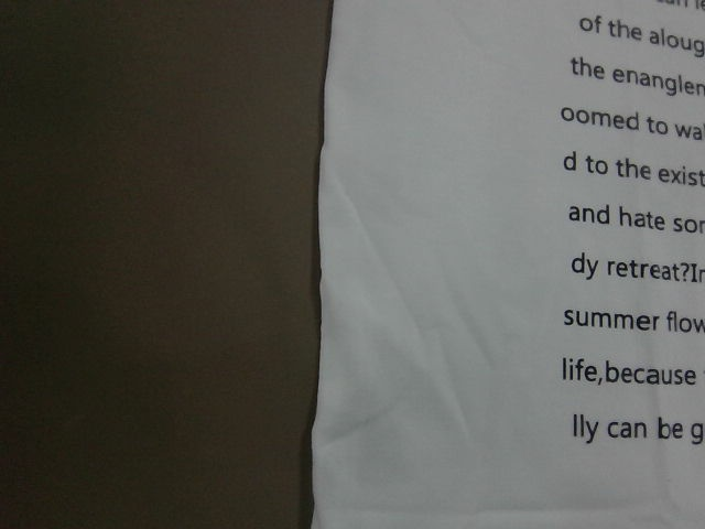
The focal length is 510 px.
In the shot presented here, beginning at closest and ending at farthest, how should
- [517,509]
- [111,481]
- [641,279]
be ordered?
[111,481], [517,509], [641,279]

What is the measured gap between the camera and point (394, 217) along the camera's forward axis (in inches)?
8.08

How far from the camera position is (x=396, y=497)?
0.629 feet

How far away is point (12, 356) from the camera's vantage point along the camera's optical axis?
0.569 feet

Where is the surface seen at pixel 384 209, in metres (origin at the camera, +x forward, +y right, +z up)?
(0.204, 0.013, 0.023)

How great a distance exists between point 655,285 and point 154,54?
0.753 ft

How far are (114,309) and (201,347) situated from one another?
33 mm

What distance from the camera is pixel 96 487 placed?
0.174m

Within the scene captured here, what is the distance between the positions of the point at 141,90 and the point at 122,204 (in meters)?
0.044

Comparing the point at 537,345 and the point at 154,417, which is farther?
the point at 537,345

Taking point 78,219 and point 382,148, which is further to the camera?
point 382,148

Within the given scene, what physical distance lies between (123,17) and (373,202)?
0.118m

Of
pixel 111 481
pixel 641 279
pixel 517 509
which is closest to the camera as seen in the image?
pixel 111 481

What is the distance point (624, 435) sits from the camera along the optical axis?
8.48 inches

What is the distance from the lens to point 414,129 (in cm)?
21.1

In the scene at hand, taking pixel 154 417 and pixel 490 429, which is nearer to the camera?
pixel 154 417

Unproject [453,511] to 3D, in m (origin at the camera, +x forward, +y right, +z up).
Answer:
(0.196, 0.038, -0.093)

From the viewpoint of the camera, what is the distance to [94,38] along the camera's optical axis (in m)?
0.191

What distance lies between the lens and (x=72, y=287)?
18.0 cm

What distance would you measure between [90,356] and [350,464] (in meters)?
0.101

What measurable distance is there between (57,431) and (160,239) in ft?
0.242

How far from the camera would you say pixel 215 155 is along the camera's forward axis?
194 mm

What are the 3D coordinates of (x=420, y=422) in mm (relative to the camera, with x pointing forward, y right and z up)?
(197, 26, -60)
